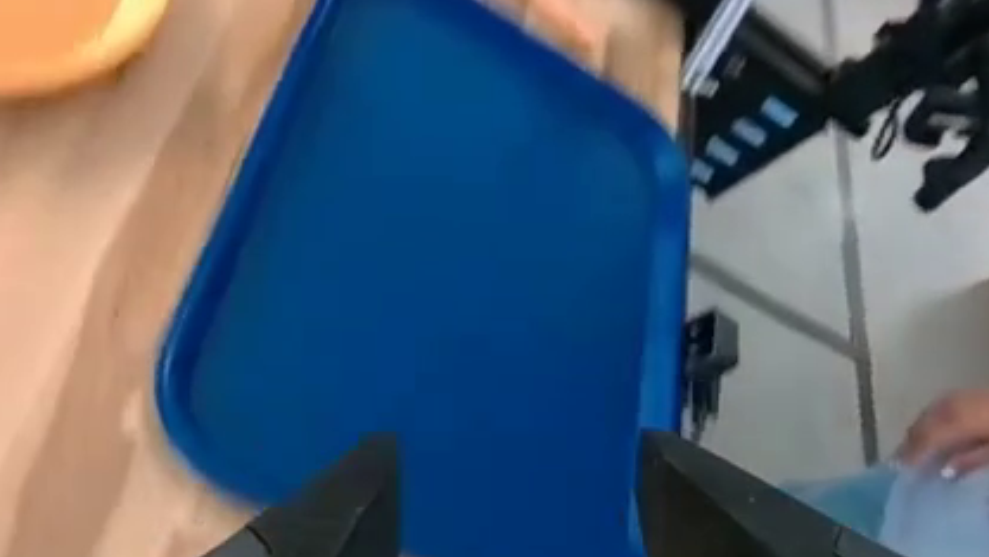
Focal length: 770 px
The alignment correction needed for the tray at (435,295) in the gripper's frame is 3 centimeters left and 10 centimeters down.
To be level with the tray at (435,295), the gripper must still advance 41 centimeters.
